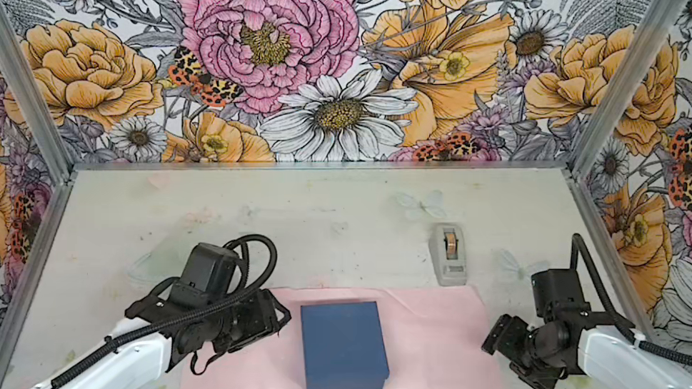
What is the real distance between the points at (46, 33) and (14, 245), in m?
0.419
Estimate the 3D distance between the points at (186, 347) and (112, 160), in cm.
79.1
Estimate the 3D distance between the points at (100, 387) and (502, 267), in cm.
82.2
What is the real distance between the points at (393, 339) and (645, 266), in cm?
53.2
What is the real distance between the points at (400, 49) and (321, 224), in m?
0.385
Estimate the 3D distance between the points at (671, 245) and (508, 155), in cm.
40.2
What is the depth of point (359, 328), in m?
0.899
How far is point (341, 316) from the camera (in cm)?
91.3
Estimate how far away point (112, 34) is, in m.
1.033
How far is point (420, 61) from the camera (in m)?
1.086
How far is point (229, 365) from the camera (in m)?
0.927
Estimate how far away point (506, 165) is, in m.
1.292
